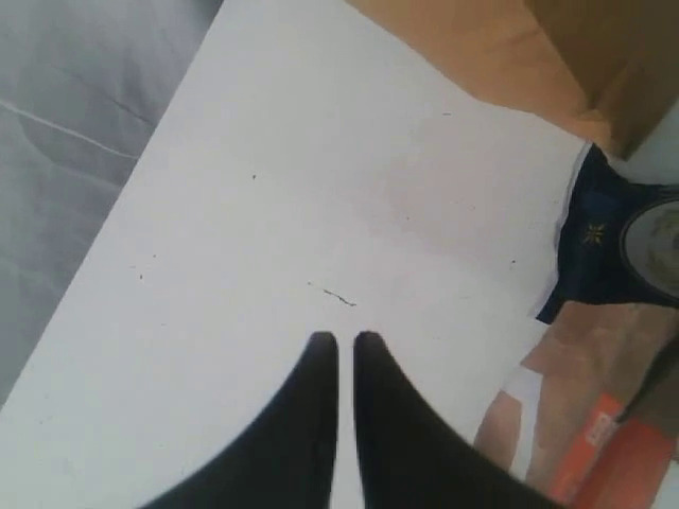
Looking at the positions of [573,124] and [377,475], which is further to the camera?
[573,124]

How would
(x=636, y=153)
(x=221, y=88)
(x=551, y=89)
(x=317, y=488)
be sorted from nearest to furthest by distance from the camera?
1. (x=317, y=488)
2. (x=551, y=89)
3. (x=636, y=153)
4. (x=221, y=88)

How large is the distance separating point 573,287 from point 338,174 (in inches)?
7.21

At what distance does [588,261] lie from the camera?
0.890 feet

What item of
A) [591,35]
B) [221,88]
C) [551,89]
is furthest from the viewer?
[221,88]

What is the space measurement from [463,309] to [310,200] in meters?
0.142

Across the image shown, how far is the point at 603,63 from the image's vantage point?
8.81 inches

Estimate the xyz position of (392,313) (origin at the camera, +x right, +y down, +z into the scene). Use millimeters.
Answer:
(35, 54, 340)

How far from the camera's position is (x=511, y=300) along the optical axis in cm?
30.8

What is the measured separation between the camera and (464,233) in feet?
1.089

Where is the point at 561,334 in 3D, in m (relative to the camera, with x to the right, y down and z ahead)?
(0.081, 0.038, 0.191)

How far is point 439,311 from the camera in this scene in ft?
1.069

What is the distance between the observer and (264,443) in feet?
0.242

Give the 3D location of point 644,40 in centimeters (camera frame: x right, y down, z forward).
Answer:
(13.4, -8.4, 23.2)

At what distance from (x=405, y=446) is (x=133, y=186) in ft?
1.565

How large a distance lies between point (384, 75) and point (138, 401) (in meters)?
0.320

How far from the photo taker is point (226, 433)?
373 mm

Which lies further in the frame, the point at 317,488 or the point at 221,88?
the point at 221,88

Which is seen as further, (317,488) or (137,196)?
(137,196)

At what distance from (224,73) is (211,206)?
13.0 centimetres

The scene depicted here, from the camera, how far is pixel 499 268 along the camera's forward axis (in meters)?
0.316

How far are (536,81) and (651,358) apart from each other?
16.0 centimetres

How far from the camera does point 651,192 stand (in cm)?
26.3
